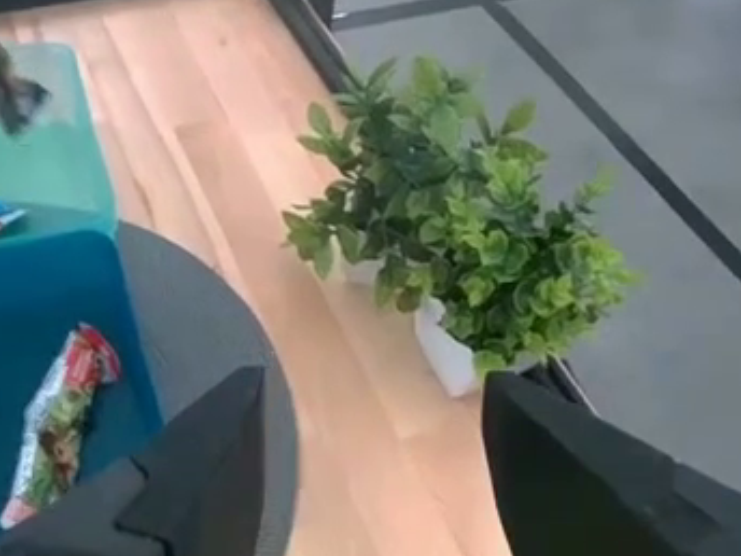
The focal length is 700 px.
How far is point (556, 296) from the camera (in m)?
0.352
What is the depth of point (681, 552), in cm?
5.7
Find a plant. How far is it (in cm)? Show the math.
Position in the image: (434, 207)
Edges: (310, 116), (615, 303)
Apparent span = sqrt((615 - 310)**2 + (303 - 116)**2) = 358 px
Real span ~ 21.6 cm
Depth = focal length * real span / apparent span = 700 * 21.6 / 358 = 42.2 cm
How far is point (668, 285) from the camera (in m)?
1.687
